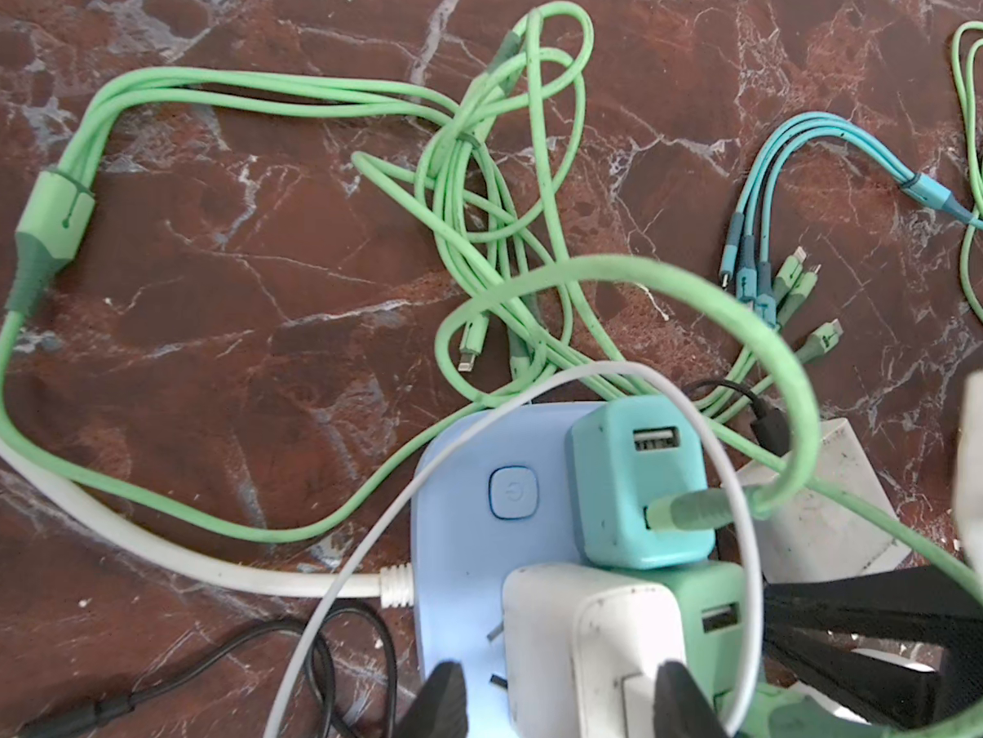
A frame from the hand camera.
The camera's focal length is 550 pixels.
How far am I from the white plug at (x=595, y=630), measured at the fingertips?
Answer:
Distance is 2.1cm.
